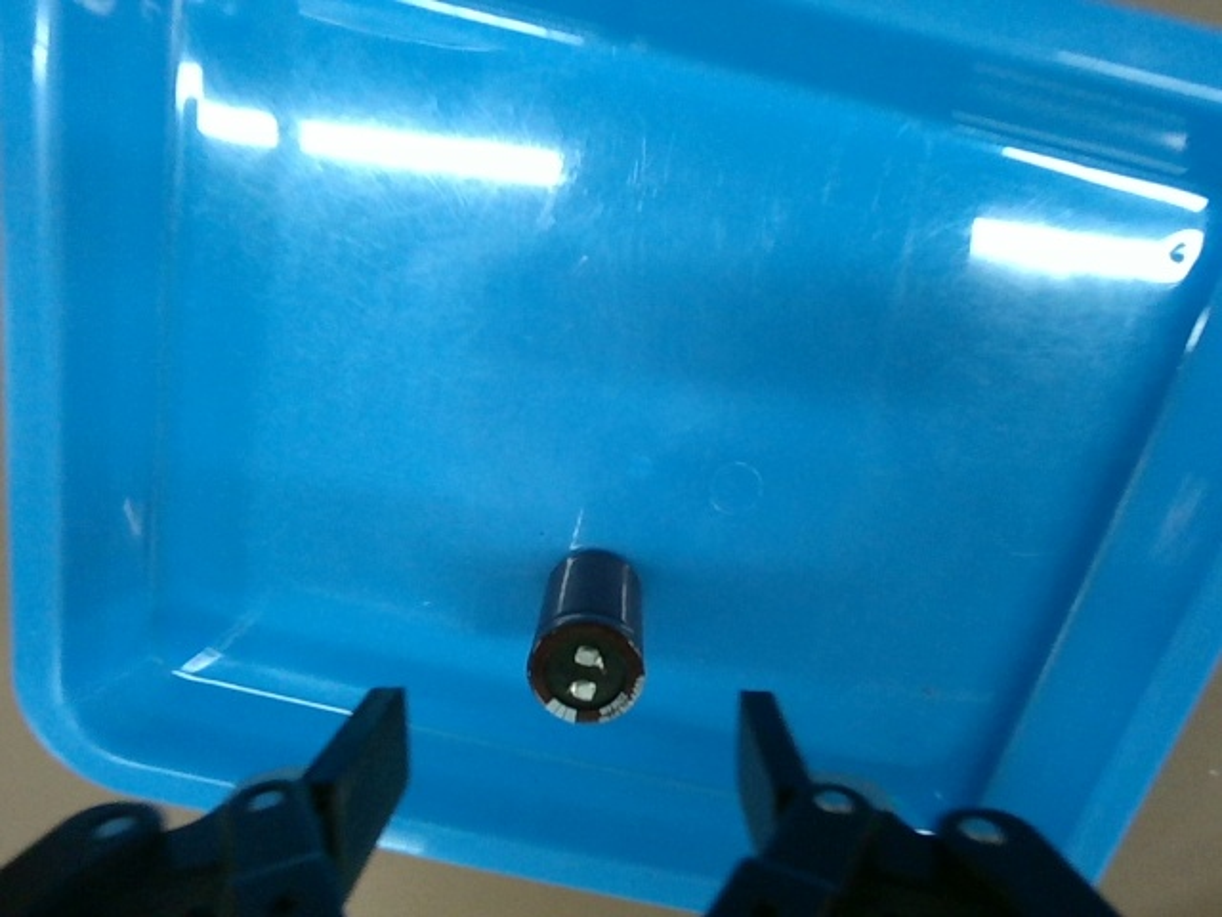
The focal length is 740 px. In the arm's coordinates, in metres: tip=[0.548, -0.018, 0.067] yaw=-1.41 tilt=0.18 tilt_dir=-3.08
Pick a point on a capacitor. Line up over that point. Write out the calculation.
Capacitor: pixel (587, 639)
Going straight down, the gripper lands at: (579, 676)
Offset right in the picture ≈ 0.002 m
Offset up in the picture ≈ 0.010 m
Picture right, in the arm's axes = (cos(yaw), sin(yaw)) = (cos(-1.41), sin(-1.41)) = (0.160, -0.987)
Picture up, in the arm's axes = (-sin(yaw), cos(yaw)) = (0.987, 0.160)
Move = offset right · picture right + offset up · picture up = 0.002 · (0.160, -0.987) + 0.010 · (0.987, 0.160) = (0.010, 0.000) m
New position = tip + move = (0.548, -0.018) + (0.010, 0.000) = (0.558, -0.018) m
Distance to move = √(0.010² + 0.000²) = 0.010 m
Lined up before moving (within 0.02 m)? 0.010 < 0.02, so yes
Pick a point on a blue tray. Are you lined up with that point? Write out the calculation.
Blue tray: pixel (113, 383)
Going straight down, the gripper lands at: (579, 676)
Offset right in the picture ≈ -0.128 m
Offset up in the picture ≈ 0.074 m
Picture right, in the arm's axes = (cos(yaw), sin(yaw)) = (cos(-1.41), sin(-1.41)) = (0.160, -0.987)
Picture up, in the arm's axes = (-sin(yaw), cos(yaw)) = (0.987, 0.160)
Move = offset right · picture right + offset up · picture up = -0.128 · (0.160, -0.987) + 0.074 · (0.987, 0.160) = (0.053, 0.138) m
New position = tip + move = (0.548, -0.018) + (0.053, 0.138) = (0.601, 0.120) m
Distance to move = √(0.053² + 0.138²) = 0.148 m
Lined up (within 0.02 m)? 0.148 ≥ 0.02, so no
